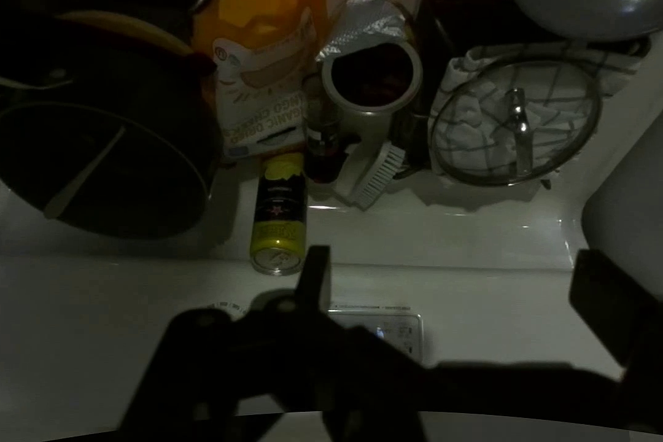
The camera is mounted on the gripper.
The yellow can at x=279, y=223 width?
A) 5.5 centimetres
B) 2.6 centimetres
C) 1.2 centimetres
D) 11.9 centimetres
A

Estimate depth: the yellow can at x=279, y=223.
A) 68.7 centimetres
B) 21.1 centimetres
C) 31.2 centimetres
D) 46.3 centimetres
D

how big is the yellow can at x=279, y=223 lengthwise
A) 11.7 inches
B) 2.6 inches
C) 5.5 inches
C

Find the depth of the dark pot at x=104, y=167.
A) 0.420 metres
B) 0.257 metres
A

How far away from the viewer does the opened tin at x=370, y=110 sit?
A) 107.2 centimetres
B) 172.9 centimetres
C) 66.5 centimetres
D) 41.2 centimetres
D

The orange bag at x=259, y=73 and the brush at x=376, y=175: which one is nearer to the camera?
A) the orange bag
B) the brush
A

